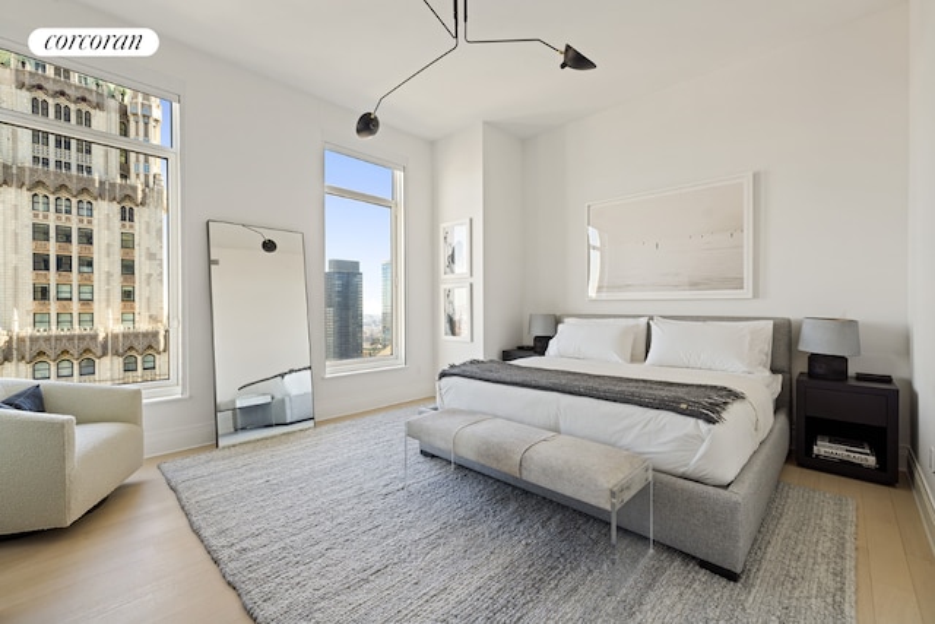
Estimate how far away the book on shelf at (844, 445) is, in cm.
274.2
